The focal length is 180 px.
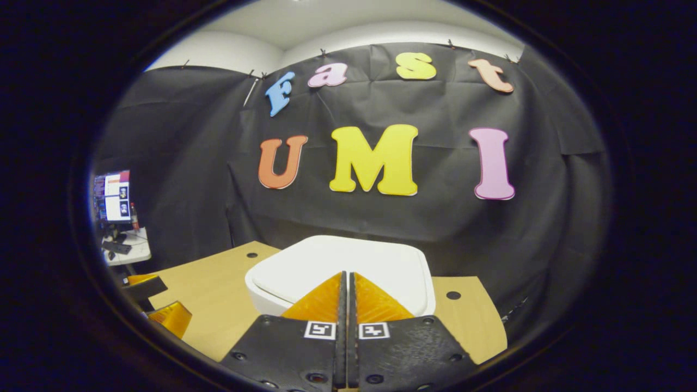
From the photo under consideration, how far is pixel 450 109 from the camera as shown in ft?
1.69

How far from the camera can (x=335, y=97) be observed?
0.71 m

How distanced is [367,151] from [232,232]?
3.435 feet

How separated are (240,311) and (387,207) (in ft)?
2.14

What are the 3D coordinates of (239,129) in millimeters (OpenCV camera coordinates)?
(-782, -582, 933)

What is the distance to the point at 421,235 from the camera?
23.39 inches

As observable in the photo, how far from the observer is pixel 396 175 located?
625 mm

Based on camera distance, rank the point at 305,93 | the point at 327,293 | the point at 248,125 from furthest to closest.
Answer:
the point at 248,125 → the point at 305,93 → the point at 327,293

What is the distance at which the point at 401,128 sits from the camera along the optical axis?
0.60m

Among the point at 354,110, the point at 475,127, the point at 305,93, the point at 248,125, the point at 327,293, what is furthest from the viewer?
the point at 248,125

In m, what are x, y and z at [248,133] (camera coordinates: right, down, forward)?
(-0.697, -0.531, 0.937)

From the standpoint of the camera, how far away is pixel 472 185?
49.7cm

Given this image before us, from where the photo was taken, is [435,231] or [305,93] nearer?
[435,231]

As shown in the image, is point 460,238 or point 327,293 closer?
point 327,293

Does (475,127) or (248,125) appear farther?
(248,125)

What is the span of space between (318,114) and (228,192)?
79.5cm

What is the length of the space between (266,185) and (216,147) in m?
0.53

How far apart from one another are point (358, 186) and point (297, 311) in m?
0.62

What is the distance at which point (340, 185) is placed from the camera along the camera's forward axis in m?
0.71

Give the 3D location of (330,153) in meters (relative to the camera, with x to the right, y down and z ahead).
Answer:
(-0.088, -0.238, 0.722)

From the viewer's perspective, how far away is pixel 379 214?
660mm

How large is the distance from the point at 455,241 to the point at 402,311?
0.59 meters

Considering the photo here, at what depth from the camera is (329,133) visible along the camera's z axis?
0.72 metres
